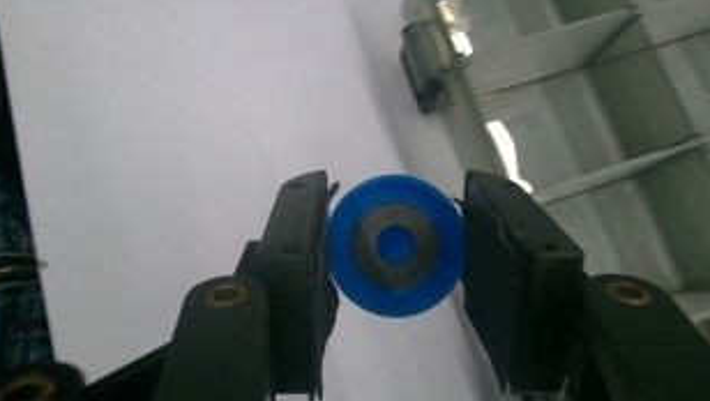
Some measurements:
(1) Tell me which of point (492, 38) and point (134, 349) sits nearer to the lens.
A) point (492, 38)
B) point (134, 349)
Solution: B) point (134, 349)
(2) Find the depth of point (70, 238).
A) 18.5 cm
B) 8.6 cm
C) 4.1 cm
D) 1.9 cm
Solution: A) 18.5 cm
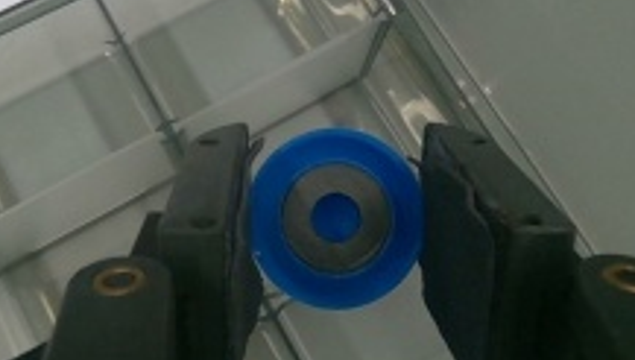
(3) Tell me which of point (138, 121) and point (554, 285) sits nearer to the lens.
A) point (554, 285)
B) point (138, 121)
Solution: A) point (554, 285)
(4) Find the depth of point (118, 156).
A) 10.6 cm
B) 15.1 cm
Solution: B) 15.1 cm
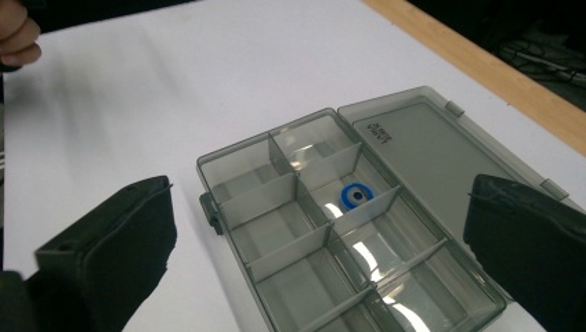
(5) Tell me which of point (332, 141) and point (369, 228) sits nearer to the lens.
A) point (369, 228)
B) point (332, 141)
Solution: A) point (369, 228)
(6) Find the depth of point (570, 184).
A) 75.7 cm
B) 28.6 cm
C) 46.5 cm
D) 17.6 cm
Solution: B) 28.6 cm
